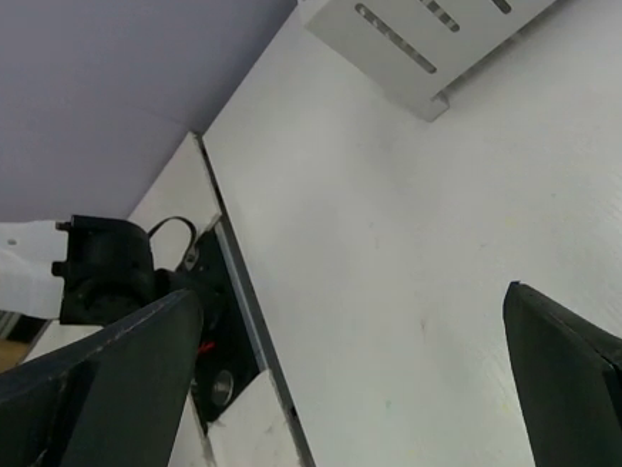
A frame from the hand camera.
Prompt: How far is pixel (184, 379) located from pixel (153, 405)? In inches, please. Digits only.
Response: 0.8

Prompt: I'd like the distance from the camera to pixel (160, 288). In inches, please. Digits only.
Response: 19.7

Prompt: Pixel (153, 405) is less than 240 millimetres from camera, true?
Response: Yes.

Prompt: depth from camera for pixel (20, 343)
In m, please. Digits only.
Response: 2.453

